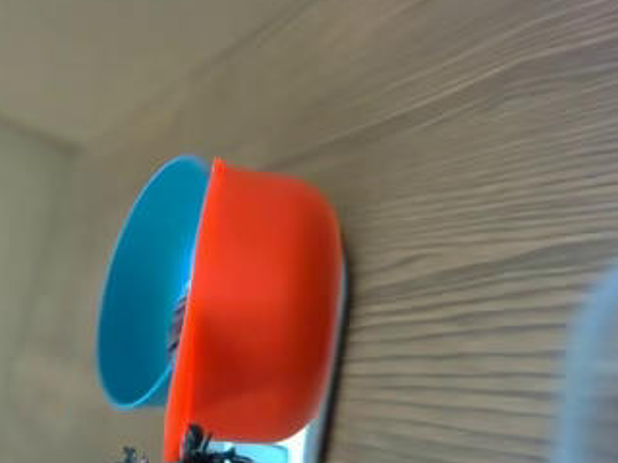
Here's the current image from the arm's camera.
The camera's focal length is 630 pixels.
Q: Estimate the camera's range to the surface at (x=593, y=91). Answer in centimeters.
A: 31.8
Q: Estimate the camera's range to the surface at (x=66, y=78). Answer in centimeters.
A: 83.0
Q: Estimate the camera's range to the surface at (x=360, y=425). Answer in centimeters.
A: 35.7
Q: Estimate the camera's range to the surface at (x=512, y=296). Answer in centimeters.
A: 31.2
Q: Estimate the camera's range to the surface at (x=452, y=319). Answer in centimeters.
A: 33.4
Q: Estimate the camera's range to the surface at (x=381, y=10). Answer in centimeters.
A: 47.7
